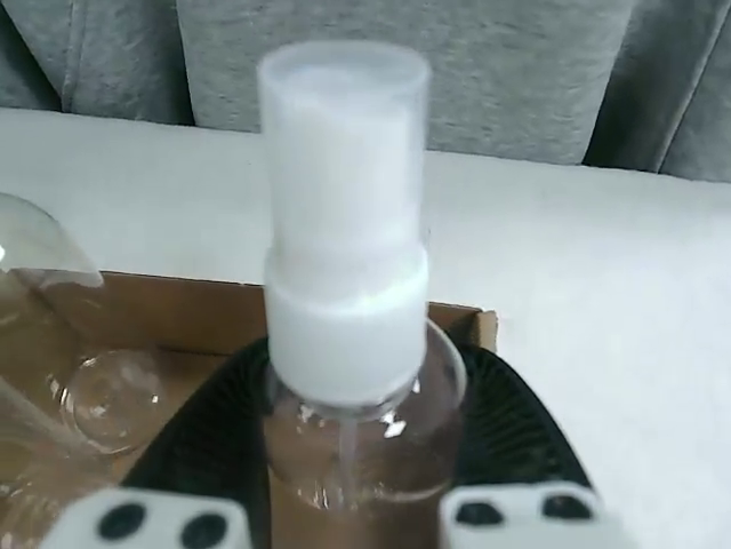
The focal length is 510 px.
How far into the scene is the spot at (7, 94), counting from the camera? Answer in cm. 27.2 cm
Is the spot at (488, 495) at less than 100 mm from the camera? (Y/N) Y
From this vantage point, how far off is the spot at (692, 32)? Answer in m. 0.203 m
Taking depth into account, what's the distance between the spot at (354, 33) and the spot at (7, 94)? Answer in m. 0.204 m
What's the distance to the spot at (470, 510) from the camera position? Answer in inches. 3.0 in
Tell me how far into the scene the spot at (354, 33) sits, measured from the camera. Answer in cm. 19.4 cm
